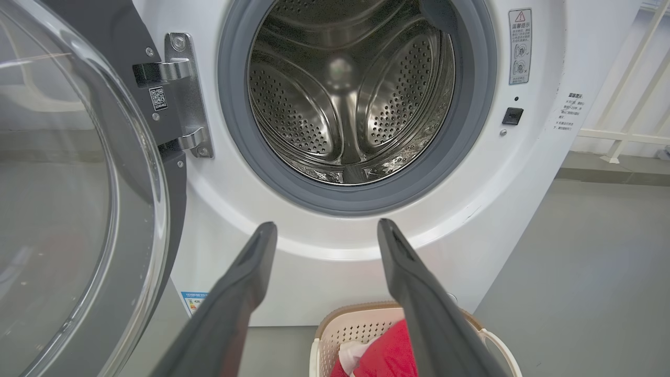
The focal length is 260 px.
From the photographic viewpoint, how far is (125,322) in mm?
171

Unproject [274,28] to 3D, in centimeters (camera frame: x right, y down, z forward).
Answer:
(-11.2, -29.1, 47.6)

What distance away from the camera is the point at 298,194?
35.7cm

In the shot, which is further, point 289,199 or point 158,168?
point 289,199

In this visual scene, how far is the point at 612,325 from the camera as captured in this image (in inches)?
21.72

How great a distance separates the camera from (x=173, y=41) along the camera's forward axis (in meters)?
0.237

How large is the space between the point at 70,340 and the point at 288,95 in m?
0.513

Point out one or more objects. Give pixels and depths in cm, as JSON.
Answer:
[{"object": "cream basket", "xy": [345, 324], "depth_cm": 43.1}, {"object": "white washing machine", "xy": [523, 173], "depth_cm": 34.3}]

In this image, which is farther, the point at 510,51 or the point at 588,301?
the point at 588,301

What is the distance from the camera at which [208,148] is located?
306 millimetres

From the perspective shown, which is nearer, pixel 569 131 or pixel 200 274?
pixel 569 131

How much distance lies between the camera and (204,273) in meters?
0.408

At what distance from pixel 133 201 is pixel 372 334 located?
0.432 meters

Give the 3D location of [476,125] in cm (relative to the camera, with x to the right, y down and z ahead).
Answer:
(18.0, -7.2, 32.0)

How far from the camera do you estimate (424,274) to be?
0.244ft

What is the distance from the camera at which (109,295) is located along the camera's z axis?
0.182 m

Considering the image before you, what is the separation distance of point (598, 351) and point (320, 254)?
2.090 ft

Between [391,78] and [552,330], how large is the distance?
2.166ft
